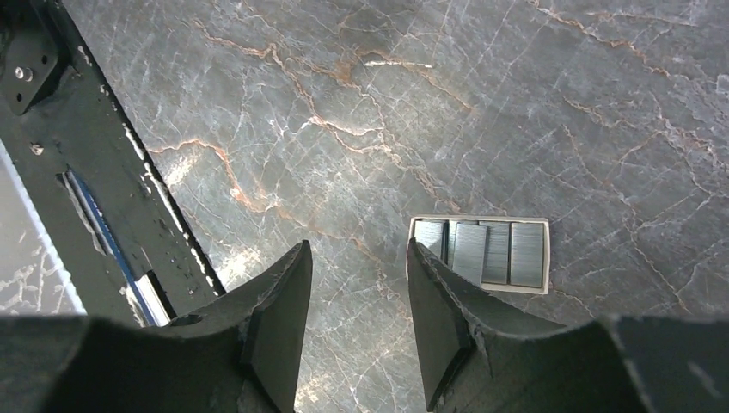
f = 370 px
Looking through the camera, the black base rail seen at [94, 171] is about 26 cm away.
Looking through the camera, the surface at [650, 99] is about 14 cm away.
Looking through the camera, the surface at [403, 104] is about 18 cm away.
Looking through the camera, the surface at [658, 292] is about 14 cm away.
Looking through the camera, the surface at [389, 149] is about 18 cm away.
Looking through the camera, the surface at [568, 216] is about 15 cm away.
